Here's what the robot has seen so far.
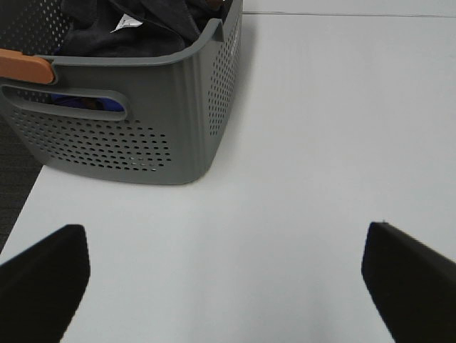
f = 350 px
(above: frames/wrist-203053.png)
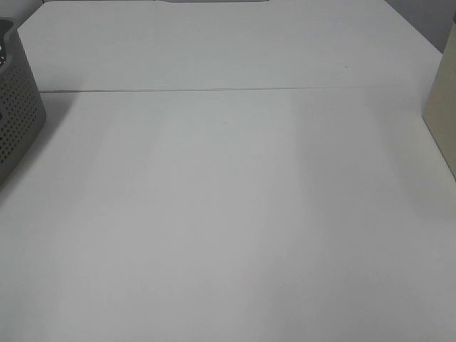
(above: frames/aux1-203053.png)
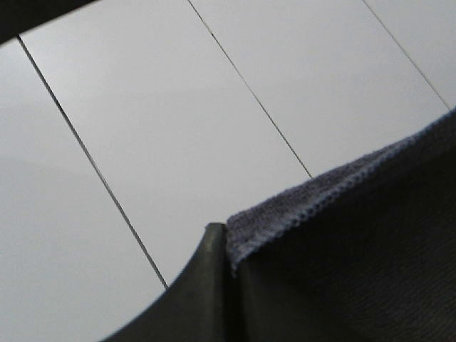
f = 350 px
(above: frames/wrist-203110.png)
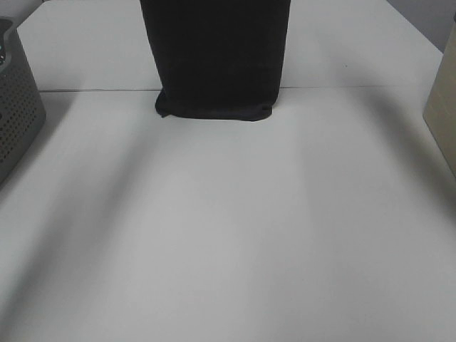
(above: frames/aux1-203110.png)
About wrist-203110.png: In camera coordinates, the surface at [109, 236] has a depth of 28 inches.
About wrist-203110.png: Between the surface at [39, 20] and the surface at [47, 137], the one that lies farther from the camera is the surface at [39, 20].
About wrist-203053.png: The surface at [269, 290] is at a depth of 14 inches.
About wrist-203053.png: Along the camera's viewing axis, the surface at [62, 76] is 12 inches out.
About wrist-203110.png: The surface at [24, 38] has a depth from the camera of 32 inches.
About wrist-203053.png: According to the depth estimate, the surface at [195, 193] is 17 inches from the camera.
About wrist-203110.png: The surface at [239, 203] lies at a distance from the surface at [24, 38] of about 24 inches.
